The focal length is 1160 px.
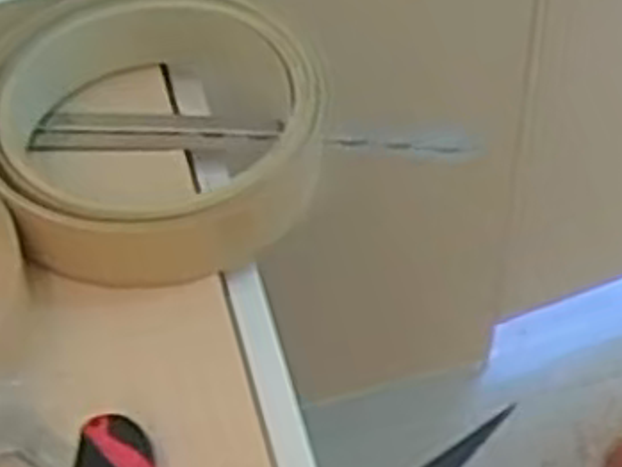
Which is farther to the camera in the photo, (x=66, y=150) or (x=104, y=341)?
(x=66, y=150)

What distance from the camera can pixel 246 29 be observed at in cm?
75.8

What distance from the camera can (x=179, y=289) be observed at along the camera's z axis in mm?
668

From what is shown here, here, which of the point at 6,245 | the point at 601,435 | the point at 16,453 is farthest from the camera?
the point at 601,435

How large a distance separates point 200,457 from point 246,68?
30.2 cm

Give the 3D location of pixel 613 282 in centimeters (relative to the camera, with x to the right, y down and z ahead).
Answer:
(40.0, 6.4, 155.5)

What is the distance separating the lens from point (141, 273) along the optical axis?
0.659 m

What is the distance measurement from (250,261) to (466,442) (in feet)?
2.841

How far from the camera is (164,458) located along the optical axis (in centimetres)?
59.0

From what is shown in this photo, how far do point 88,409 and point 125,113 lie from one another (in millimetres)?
231

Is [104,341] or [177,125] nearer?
[104,341]

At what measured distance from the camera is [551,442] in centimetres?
146.8

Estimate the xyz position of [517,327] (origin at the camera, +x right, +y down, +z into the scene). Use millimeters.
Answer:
(272, 123, 1550)

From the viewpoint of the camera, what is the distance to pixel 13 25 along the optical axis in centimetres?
77.2

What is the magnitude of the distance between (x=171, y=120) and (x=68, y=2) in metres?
0.106

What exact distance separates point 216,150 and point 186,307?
0.394ft

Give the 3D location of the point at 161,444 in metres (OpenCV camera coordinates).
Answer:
(-0.076, 0.107, 0.596)

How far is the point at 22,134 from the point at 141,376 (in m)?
0.218

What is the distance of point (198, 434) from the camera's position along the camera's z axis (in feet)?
1.985

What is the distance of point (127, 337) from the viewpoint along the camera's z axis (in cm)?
64.6

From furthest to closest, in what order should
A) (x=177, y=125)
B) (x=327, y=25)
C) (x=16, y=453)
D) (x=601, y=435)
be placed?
(x=601, y=435), (x=327, y=25), (x=177, y=125), (x=16, y=453)

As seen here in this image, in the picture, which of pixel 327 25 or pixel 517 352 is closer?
pixel 327 25

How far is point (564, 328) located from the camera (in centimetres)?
156.9
